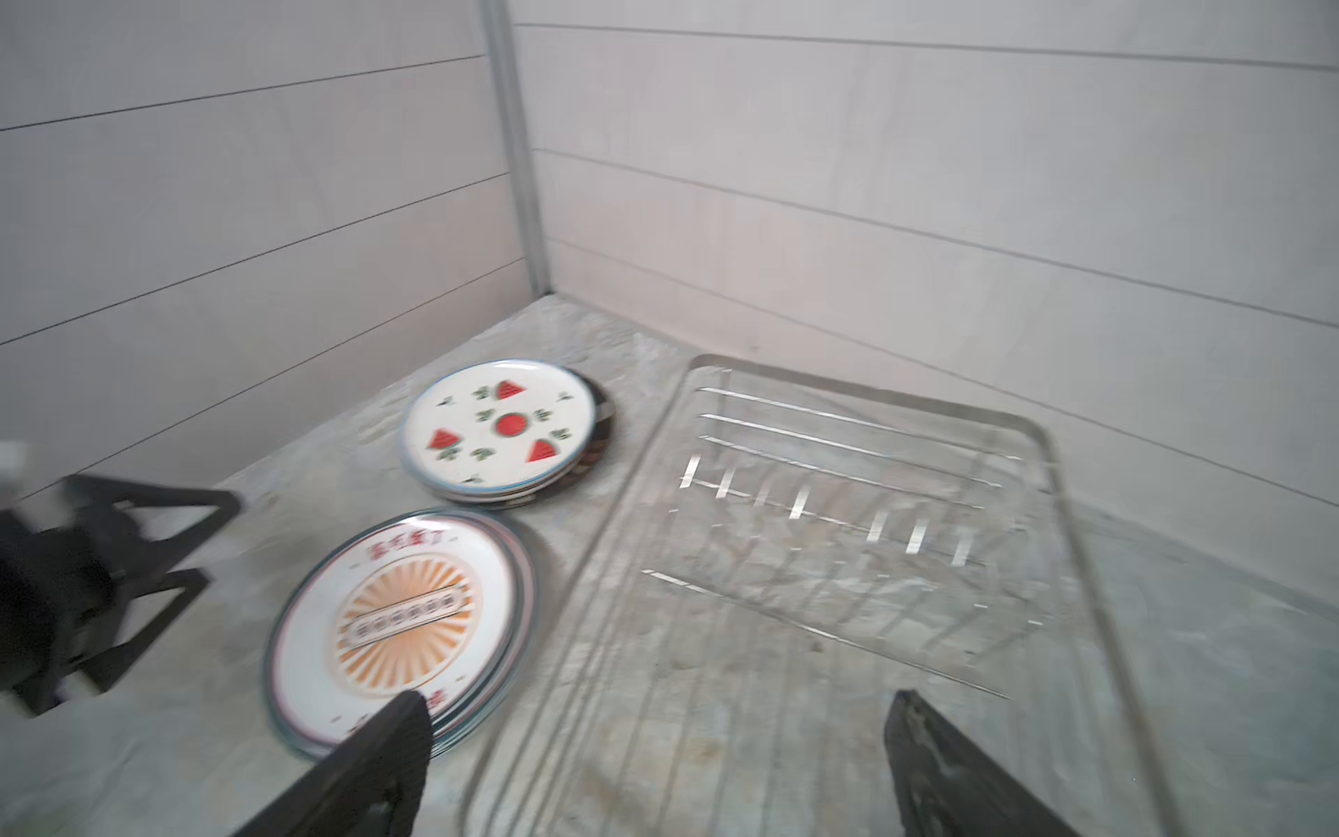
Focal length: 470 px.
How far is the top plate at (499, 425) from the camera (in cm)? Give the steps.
Actual size ≈ 20.6 cm
Edge pixels: (401, 440), (596, 415)
Size in the image = √((596 - 401)² + (440 - 415)²) = 197 px
Distance from the camera = focal length × actual size / size in the image = 470 × 20.6 / 197 = 49.1 cm
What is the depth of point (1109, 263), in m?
0.39
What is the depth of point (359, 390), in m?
0.67
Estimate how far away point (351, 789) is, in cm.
7.0
